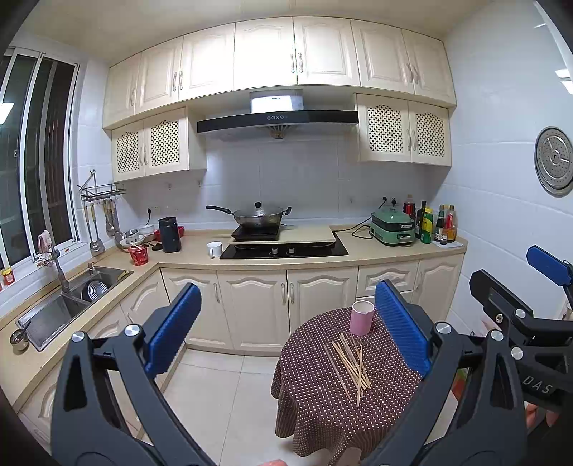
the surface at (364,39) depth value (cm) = 97
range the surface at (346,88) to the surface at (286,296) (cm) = 128
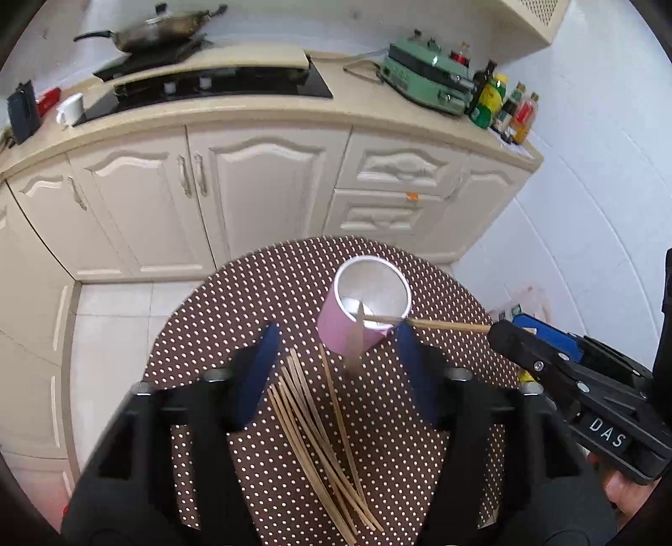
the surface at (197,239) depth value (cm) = 79
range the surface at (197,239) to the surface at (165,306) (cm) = 39
